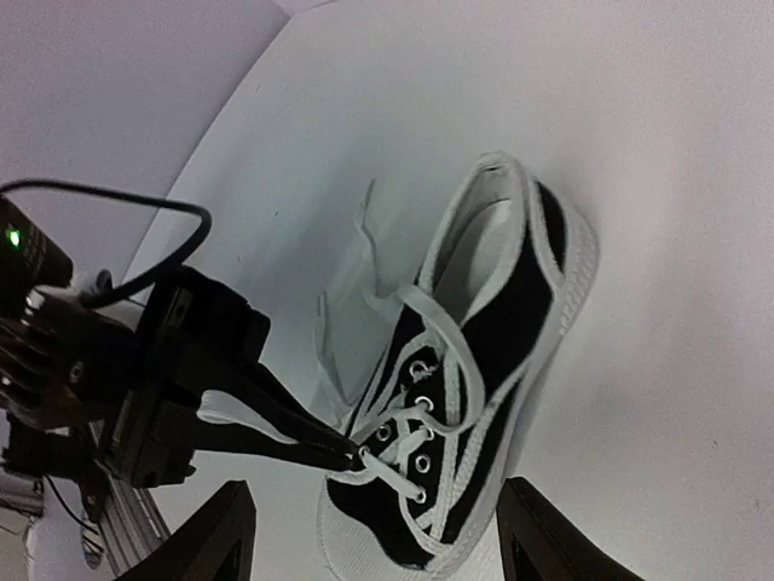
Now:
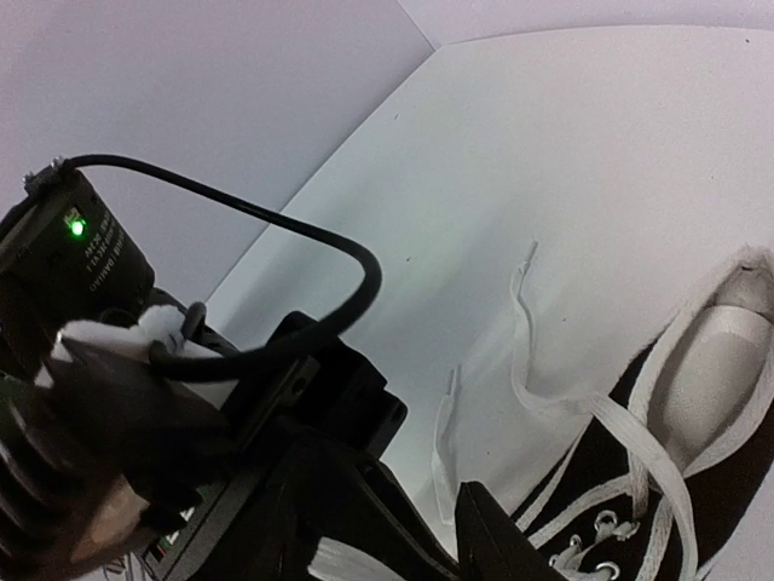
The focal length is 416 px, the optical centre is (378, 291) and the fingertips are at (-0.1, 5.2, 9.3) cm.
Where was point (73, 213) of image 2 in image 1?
[10, 227]
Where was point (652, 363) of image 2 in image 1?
[432, 251]
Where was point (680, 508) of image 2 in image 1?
[453, 343]
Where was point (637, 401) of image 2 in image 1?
[424, 278]
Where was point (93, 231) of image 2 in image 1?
[26, 238]
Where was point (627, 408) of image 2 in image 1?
[418, 285]
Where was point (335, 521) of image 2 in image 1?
[209, 381]
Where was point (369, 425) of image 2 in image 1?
[241, 334]
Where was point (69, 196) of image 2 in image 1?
[5, 215]
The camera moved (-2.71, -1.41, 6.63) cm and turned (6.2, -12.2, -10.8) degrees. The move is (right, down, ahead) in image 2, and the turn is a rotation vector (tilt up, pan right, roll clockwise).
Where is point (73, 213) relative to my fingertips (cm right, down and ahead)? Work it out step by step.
Same point in image 1: (10, 227)
Lens distortion: too large to triangulate
Estimated depth ≈ 11.0 cm
Right of the camera ≈ -10.0 cm
Down from the camera ≈ -2.5 cm
Offset = (right, down, depth) - fingertips = (-10.0, -2.5, 11.0) - (-0.1, 5.2, 9.3) = (-9.9, -7.7, 1.7) cm
Between the fingers? no
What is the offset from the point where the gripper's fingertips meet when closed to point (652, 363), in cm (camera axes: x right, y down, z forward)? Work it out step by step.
Same point in image 1: (432, 251)
Lens distortion: too large to triangulate
Estimated depth ≈ 12.0 cm
Right of the camera ≈ 9.4 cm
Down from the camera ≈ 2.5 cm
Offset = (right, down, depth) - fingertips = (9.4, 2.5, 12.0) - (-0.1, 5.2, 9.3) = (9.5, -2.7, 2.7) cm
Between the fingers? no
